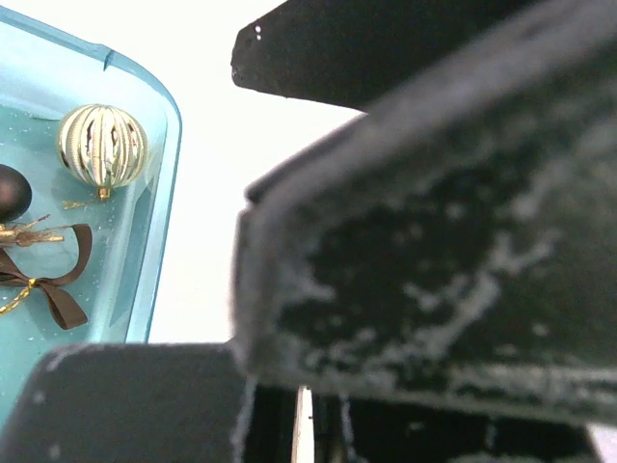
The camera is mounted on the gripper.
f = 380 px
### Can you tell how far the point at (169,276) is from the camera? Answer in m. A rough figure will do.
approximately 0.36 metres

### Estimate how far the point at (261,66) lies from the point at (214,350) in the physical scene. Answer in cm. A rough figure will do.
approximately 8 centimetres

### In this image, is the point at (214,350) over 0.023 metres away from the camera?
yes

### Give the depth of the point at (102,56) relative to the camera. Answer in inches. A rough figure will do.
approximately 14 inches

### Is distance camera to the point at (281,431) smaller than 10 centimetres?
yes

